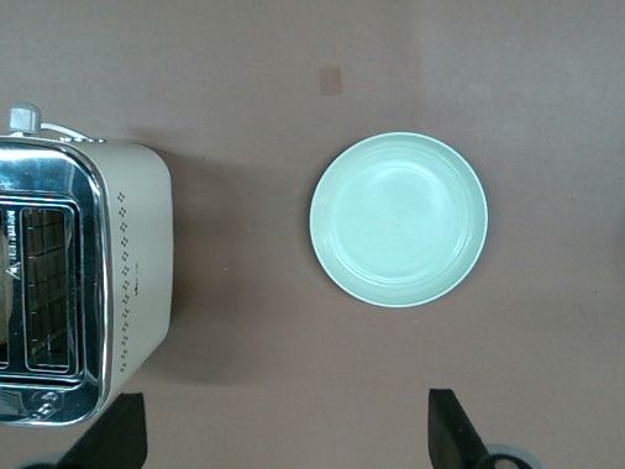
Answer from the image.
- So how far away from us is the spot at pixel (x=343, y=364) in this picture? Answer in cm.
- 59.3 cm or so.
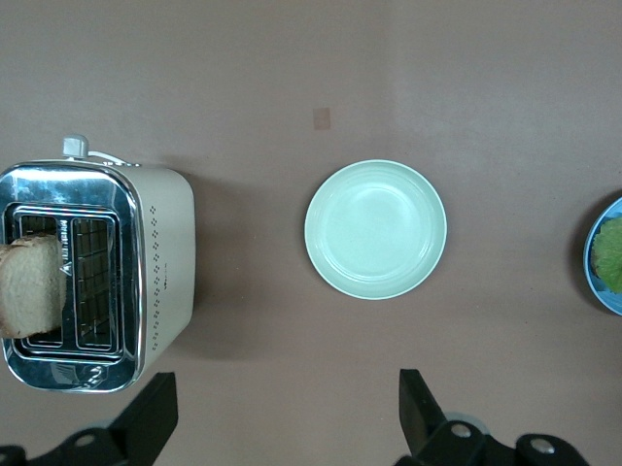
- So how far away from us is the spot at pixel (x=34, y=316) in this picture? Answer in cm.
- 37.8 cm or so.
